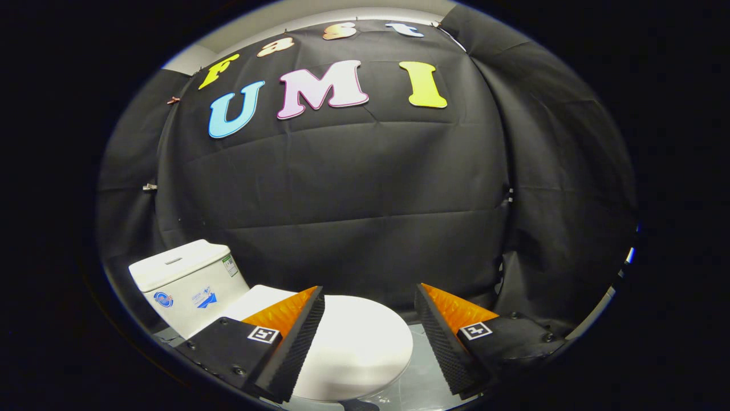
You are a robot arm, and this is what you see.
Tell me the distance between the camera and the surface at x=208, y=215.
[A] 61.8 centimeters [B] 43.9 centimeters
[A] 61.8 centimeters
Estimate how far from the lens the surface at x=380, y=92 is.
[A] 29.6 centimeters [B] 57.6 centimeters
[B] 57.6 centimeters
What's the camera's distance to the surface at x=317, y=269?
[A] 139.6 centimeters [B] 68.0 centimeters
[B] 68.0 centimeters
